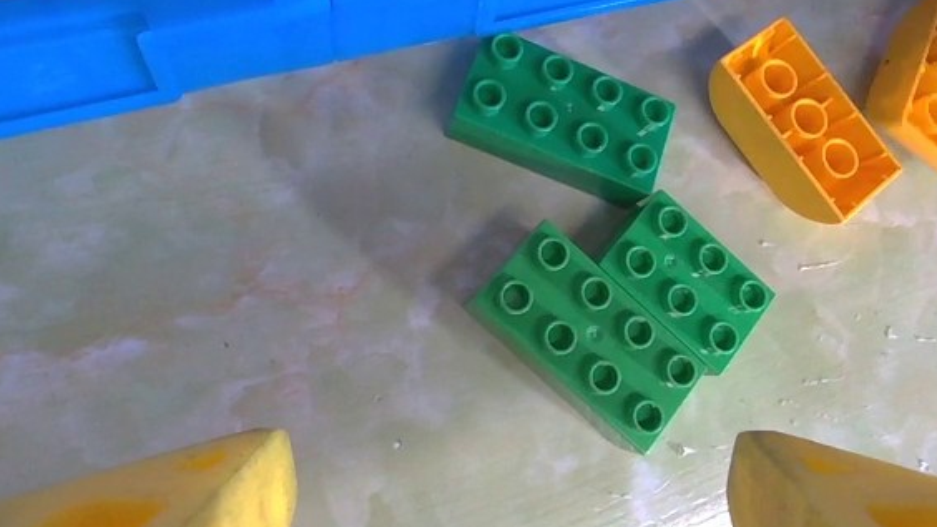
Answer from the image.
**Question:** Would you agree or disagree with calling it a mistake to say the orange lego at [781, 107] is left of the gripper from the camera's view?
A: disagree
B: agree
**Answer:** B: agree

**Question:** Shifting the green brick at [539, 110] which way, right or left in the camera view, would widen the horizontal gap between it and the orange lego at [781, 107]?
A: left
B: right
**Answer:** A: left

